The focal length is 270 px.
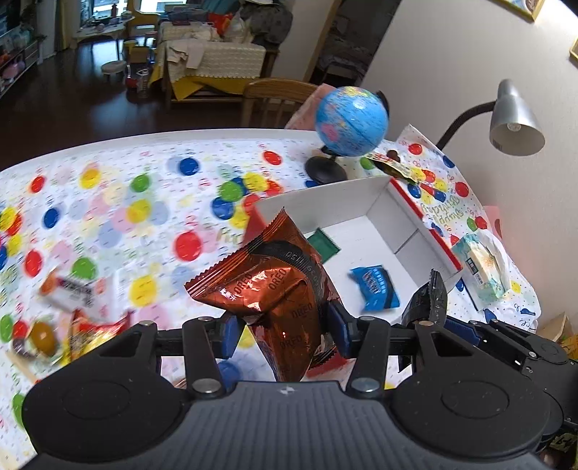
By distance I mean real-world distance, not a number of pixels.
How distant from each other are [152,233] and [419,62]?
1083 millimetres

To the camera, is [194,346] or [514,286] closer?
[194,346]

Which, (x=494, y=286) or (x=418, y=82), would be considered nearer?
(x=494, y=286)

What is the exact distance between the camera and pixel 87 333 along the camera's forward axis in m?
0.21

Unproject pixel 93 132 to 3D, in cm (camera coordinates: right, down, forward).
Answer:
(-139.1, -78.6, 146.3)

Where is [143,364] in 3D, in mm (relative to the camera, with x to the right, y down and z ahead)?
(-41, 36, 65)

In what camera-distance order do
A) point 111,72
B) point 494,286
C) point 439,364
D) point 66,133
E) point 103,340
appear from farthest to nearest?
point 111,72 > point 66,133 > point 494,286 > point 103,340 > point 439,364

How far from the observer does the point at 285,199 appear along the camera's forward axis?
345 mm

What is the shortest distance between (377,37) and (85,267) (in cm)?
417.1

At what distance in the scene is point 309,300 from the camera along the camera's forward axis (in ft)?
0.42

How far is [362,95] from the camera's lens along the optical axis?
408 mm

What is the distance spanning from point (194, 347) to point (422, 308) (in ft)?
0.47

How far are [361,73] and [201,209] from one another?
10.728 feet

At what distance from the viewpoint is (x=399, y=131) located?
3.230 feet

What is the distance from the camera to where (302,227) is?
42.7 cm

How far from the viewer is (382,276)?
392mm

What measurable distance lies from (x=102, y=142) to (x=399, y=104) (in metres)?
1.06

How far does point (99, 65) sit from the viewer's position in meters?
2.05

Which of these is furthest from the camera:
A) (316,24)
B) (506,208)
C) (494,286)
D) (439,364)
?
(316,24)

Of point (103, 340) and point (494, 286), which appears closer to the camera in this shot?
point (103, 340)

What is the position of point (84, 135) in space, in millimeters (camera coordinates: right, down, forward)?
(-1436, -752, 1422)

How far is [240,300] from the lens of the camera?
0.388 ft

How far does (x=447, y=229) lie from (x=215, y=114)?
180.9 cm
